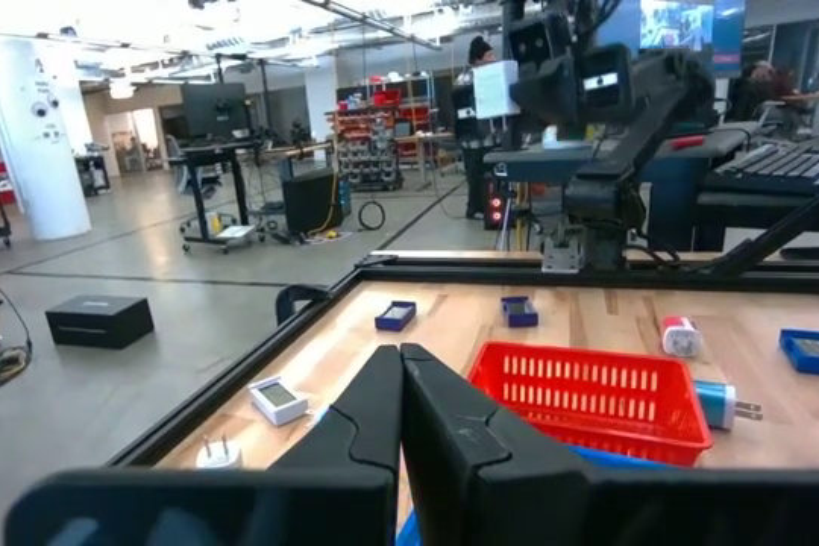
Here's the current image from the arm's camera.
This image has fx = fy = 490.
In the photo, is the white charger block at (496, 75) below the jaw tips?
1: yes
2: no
2
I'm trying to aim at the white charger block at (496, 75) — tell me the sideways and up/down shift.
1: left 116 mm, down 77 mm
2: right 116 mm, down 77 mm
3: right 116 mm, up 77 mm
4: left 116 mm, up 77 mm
3
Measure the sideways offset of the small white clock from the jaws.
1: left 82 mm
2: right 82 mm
1
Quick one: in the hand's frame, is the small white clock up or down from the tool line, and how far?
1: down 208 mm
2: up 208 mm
1
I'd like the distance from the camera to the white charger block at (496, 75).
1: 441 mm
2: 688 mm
1
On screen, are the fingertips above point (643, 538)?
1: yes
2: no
1
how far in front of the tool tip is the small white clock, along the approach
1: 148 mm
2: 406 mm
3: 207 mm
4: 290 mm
4
